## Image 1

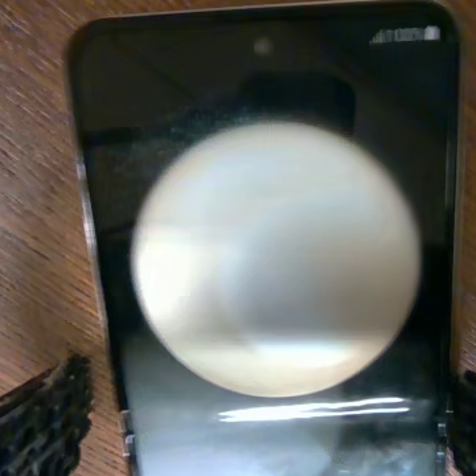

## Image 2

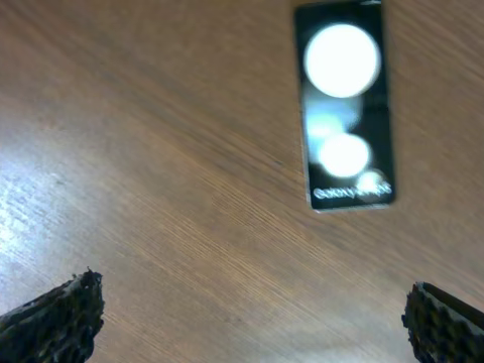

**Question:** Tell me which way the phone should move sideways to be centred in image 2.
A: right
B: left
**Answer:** B

